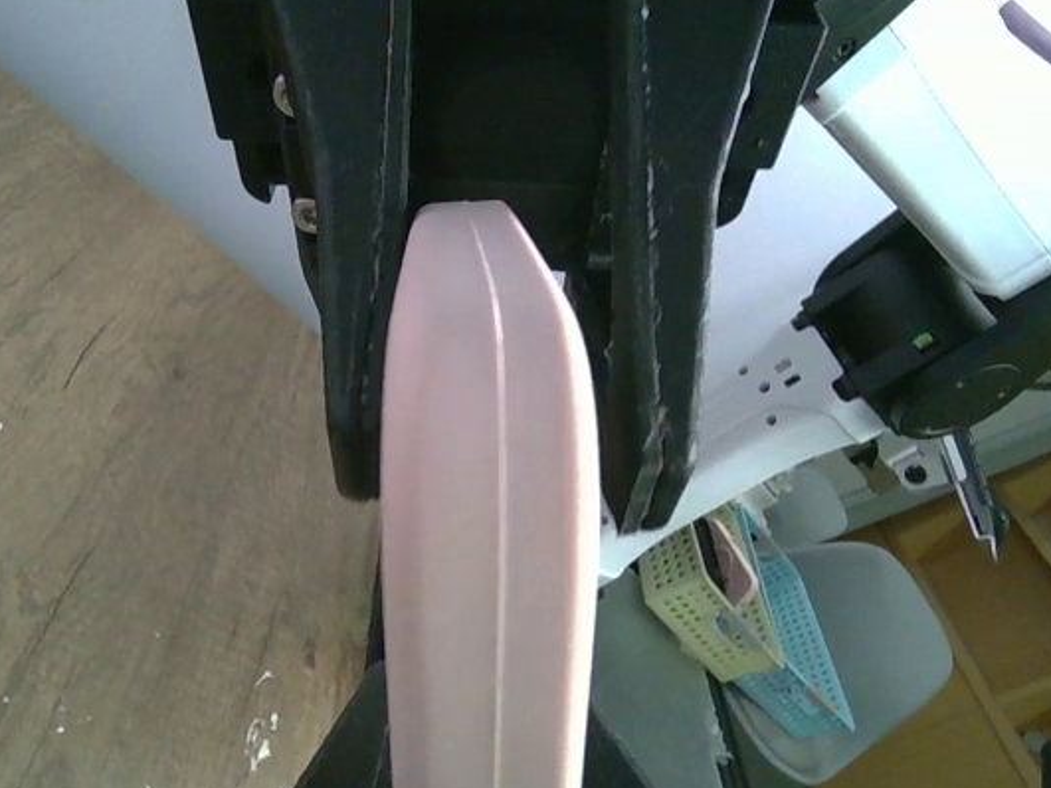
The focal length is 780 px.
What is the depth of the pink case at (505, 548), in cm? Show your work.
Actual size: about 1.5 cm
Edges: (382, 548), (596, 548)
Size in pixels = 596 - 382 = 214 px
Distance from the camera = focal length * actual size / size in pixels = 780 * 1.5 / 214 = 5.5 cm
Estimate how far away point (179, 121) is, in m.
0.641
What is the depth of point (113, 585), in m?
0.405
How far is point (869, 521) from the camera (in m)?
3.612
